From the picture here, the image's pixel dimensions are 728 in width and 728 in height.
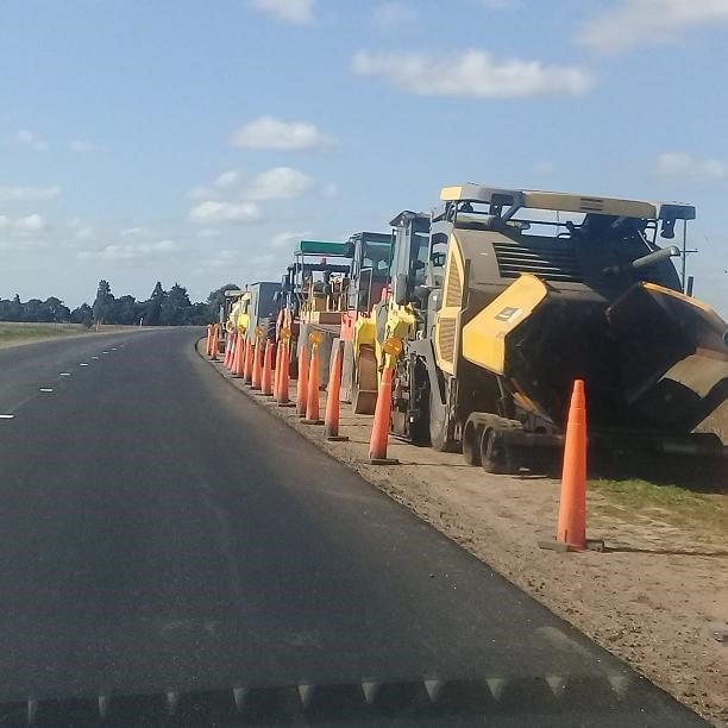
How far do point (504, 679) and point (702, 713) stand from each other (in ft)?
3.01

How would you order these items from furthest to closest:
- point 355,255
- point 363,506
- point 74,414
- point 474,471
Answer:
point 355,255, point 74,414, point 474,471, point 363,506

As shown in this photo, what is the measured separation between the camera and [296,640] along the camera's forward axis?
6.40 metres

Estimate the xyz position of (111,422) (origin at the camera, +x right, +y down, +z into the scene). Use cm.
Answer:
(-369, 86, 1780)

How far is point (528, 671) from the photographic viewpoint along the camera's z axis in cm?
598

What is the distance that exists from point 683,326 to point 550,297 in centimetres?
144

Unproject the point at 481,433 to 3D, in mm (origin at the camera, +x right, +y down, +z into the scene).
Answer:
(1297, 771, 13500)

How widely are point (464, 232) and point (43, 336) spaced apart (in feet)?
212

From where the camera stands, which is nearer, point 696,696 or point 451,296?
point 696,696

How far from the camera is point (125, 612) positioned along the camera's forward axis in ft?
22.6

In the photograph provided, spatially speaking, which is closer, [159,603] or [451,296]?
[159,603]

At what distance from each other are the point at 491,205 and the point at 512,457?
3104mm

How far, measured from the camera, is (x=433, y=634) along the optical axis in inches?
259

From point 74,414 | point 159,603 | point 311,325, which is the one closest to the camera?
point 159,603

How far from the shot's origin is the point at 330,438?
16125 mm

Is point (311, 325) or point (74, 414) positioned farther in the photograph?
point (311, 325)

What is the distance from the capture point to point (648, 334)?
12.8m

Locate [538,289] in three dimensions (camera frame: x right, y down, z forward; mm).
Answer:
(1719, -733, 12023)

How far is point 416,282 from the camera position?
16219 millimetres

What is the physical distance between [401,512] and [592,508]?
182 cm

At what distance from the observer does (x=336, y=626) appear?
22.0ft

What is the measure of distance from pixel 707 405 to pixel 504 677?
755 cm

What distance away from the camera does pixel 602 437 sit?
496 inches
